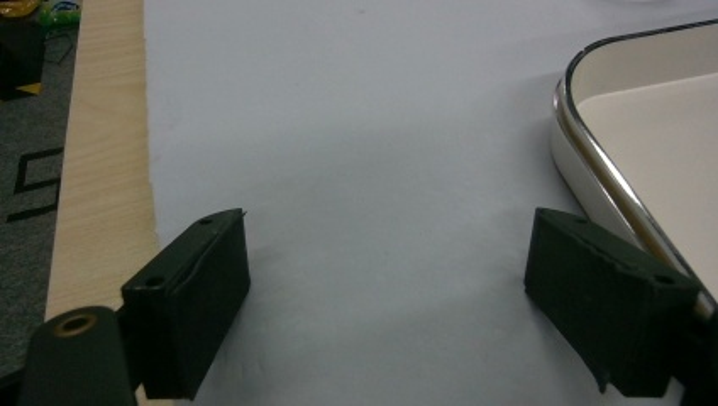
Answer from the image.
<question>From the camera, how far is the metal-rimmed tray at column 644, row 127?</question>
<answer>12.6 cm</answer>
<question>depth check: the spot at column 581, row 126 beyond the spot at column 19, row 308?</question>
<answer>No</answer>
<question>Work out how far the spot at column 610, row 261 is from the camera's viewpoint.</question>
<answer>6.4 cm</answer>
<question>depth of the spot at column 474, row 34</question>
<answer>15.7 cm</answer>
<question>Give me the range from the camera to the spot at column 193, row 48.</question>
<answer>15.4 cm</answer>
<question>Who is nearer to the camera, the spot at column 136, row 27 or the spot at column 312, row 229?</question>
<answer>The spot at column 312, row 229</answer>
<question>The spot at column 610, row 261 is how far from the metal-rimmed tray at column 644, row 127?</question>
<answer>9.1 cm</answer>
